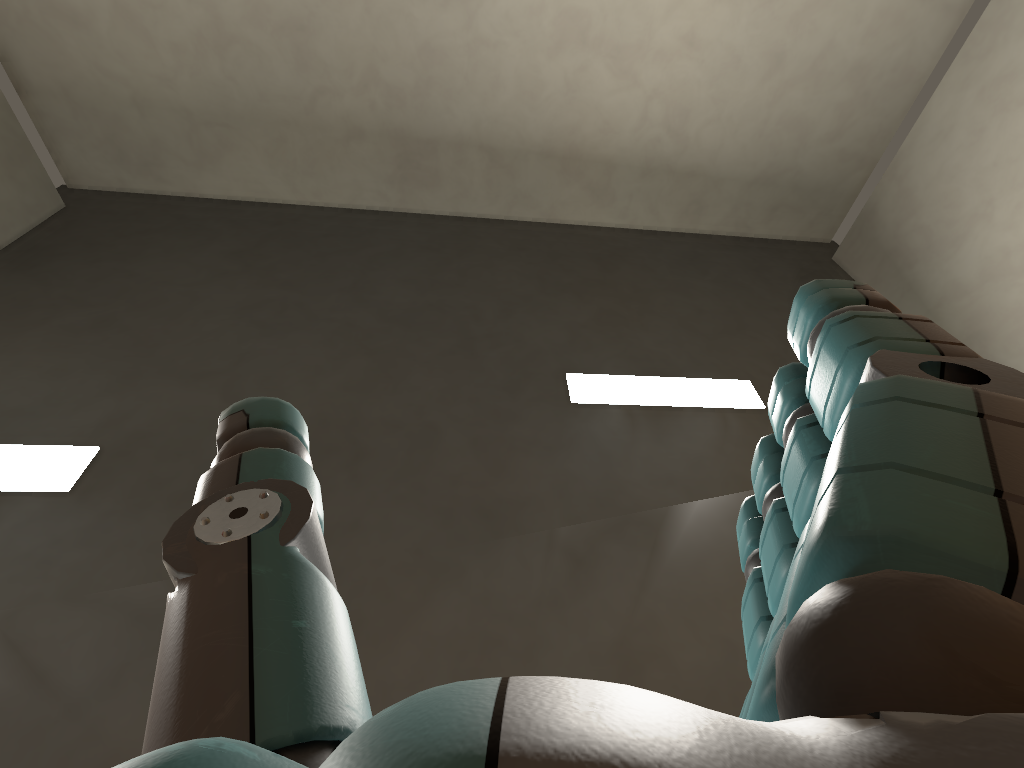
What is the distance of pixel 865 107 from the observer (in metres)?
4.943

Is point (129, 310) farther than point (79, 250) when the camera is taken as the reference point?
No

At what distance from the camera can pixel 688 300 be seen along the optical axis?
466.6 cm

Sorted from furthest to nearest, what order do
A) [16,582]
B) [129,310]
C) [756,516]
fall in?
[129,310] > [16,582] > [756,516]

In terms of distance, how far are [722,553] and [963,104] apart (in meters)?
4.687

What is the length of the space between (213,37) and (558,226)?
145.52 inches

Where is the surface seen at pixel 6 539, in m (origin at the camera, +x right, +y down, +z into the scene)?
(-2.518, 0.775, 2.374)

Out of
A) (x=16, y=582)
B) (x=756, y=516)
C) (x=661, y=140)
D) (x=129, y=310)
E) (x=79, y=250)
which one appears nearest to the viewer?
(x=756, y=516)

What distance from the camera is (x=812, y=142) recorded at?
515.6 centimetres

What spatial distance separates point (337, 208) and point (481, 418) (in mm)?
3509

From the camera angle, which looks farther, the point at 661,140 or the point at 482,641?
the point at 661,140

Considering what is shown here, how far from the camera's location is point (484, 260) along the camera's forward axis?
15.880 ft

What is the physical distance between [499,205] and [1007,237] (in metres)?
4.524

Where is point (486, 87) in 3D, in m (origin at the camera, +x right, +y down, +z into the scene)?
(-0.248, -2.889, 4.644)

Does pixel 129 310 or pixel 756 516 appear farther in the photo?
pixel 129 310

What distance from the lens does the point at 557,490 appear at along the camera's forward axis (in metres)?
2.907

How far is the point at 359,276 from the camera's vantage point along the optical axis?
4.402m

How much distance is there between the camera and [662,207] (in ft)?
18.288

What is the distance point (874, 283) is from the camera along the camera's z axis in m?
5.073

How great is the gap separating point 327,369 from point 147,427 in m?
1.115

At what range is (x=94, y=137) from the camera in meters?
4.769

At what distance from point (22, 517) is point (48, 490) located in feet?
0.529

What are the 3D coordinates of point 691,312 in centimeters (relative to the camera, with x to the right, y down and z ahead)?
(170.0, -67.7, 451.3)
